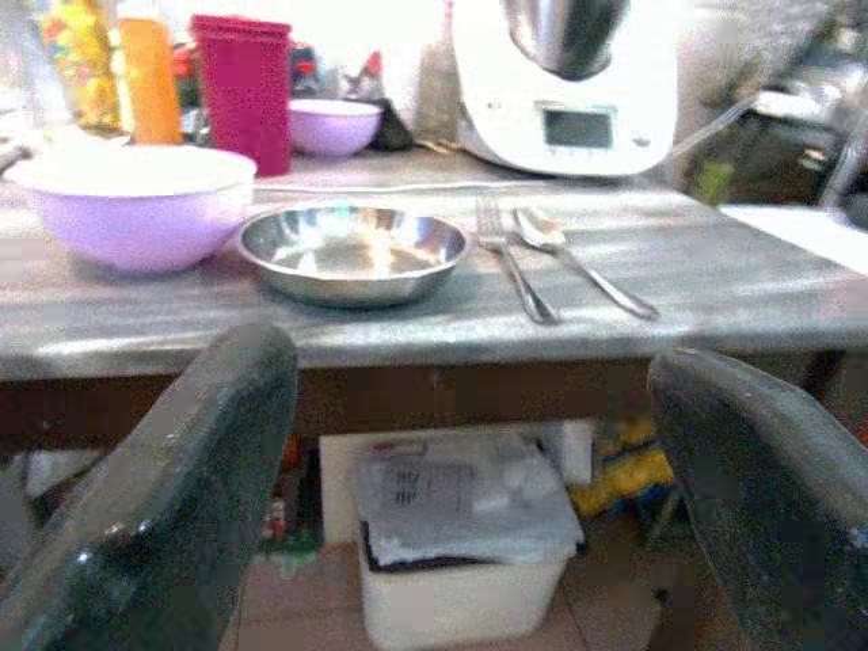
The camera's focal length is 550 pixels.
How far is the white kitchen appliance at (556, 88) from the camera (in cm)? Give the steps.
Physical span ~ 29.2 cm
Edge pixels: (461, 88), (676, 88)
Span in pixels = 676 - 461 = 215 px
Depth = focal length * physical span / span in pixels = 550 * 29.2 / 215 = 74.7 cm
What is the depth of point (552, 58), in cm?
72.1
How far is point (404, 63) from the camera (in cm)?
83.2
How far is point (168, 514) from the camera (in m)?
0.06
